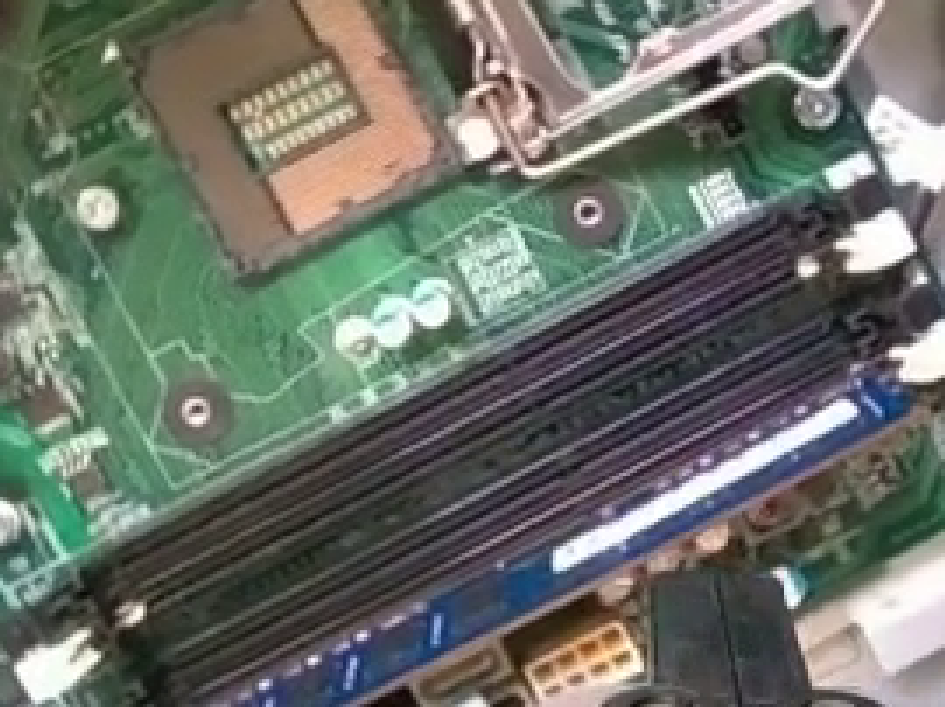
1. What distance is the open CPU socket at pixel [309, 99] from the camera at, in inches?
9.1 inches from the camera.
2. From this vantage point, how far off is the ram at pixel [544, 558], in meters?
About 0.222 meters.
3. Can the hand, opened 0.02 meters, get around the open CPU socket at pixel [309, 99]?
no
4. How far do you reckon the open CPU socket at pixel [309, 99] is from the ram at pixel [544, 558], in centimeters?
I'd say 8.5 centimeters.
